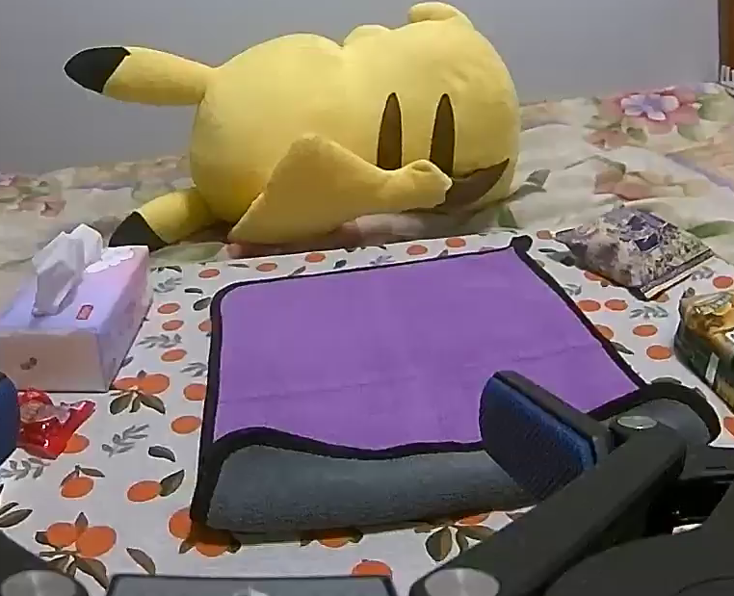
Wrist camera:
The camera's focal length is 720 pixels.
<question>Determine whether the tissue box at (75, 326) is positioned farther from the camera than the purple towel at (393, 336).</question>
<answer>no</answer>
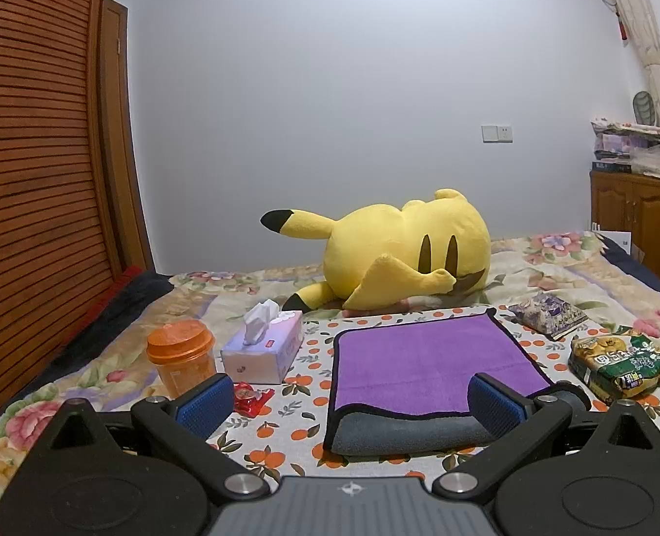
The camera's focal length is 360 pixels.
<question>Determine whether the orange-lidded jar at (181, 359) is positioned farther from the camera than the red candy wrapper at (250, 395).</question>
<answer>no</answer>
